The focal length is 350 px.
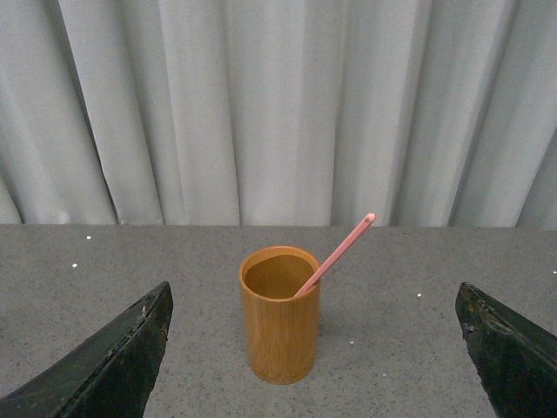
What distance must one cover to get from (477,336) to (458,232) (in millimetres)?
608

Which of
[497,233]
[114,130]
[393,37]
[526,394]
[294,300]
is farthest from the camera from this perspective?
[497,233]

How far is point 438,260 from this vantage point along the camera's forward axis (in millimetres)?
561

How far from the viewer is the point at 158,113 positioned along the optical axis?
21.88 inches

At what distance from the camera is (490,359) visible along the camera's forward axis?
0.279ft

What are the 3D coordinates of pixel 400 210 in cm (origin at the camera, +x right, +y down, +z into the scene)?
(24.1, -0.6, 68.5)

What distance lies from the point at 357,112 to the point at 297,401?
432 millimetres

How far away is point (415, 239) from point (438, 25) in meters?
0.34

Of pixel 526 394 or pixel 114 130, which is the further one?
pixel 114 130

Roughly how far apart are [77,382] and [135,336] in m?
0.02

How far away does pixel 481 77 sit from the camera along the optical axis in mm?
524

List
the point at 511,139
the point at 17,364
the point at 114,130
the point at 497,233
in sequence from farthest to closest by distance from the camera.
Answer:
the point at 497,233 → the point at 511,139 → the point at 114,130 → the point at 17,364

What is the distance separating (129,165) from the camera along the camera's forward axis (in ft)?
1.88

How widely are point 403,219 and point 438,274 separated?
0.18 meters

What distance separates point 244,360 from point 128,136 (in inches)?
15.05

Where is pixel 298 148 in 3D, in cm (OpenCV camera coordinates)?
(3.3, -10.5, 56.5)

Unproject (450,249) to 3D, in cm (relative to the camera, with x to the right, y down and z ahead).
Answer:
(29.2, 6.2, 58.6)

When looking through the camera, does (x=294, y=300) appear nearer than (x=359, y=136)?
Yes

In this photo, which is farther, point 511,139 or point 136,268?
point 511,139

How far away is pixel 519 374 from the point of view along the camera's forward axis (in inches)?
3.02

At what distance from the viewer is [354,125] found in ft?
1.91

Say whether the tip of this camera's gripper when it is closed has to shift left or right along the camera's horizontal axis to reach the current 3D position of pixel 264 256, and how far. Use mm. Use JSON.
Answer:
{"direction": "left", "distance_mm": 24}

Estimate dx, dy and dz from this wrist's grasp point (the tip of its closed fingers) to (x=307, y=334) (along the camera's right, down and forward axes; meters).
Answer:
(0.021, 0.101, 0.252)

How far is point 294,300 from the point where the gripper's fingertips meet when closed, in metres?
0.22

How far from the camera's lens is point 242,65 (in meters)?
0.52

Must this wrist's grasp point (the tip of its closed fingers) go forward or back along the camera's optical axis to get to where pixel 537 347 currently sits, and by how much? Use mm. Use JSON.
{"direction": "back", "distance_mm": 28}

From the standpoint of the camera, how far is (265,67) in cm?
51.3
